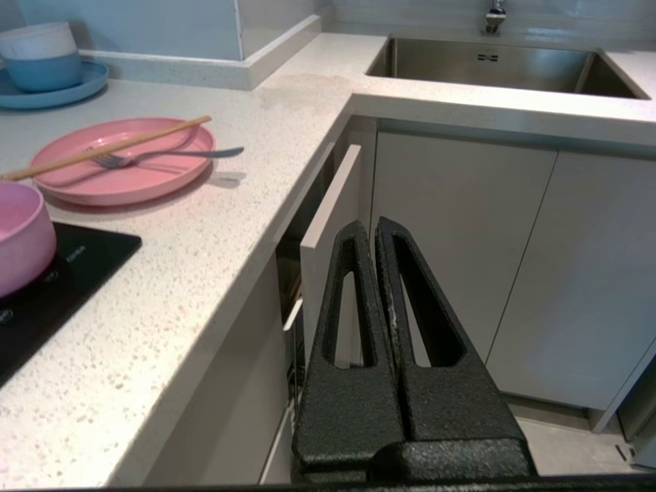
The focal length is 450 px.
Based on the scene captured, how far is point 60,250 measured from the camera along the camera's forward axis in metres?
0.395

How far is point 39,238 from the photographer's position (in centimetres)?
34.8

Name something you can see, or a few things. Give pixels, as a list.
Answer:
- panel (333, 225)

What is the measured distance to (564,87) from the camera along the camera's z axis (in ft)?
3.685

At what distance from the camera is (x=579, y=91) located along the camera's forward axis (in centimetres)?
111.4

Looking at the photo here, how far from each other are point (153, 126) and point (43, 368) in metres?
0.379

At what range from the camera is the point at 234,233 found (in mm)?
437

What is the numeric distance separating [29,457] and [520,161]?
79.9 cm

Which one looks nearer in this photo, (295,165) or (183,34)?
(295,165)

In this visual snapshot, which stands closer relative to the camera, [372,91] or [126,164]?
[126,164]

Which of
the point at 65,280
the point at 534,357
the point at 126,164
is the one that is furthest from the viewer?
the point at 534,357

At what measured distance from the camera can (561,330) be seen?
1.000 metres

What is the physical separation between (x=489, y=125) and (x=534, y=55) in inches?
19.97

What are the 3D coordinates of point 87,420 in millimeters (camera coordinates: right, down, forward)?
(-150, 109, 275)

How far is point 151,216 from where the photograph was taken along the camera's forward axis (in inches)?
18.07

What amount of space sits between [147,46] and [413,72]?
0.694 m

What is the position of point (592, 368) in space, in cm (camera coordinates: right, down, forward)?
(63.0, 29.2, 104.1)

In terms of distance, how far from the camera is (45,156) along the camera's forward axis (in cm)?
50.9
